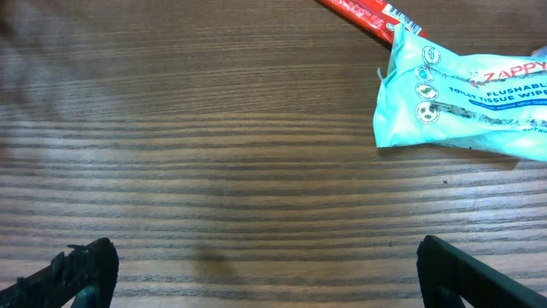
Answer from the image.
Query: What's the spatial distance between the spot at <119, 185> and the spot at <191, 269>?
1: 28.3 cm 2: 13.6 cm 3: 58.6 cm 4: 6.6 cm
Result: 4
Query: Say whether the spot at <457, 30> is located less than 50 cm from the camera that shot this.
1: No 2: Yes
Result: 2
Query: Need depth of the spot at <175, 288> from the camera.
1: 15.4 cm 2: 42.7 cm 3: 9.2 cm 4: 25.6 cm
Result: 1
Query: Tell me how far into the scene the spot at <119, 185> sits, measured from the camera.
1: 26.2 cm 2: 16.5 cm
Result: 2
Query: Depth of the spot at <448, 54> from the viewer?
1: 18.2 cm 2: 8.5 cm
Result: 1
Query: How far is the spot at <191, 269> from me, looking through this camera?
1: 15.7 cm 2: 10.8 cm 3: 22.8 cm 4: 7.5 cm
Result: 1
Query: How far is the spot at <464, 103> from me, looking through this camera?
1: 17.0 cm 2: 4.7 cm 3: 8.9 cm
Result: 1
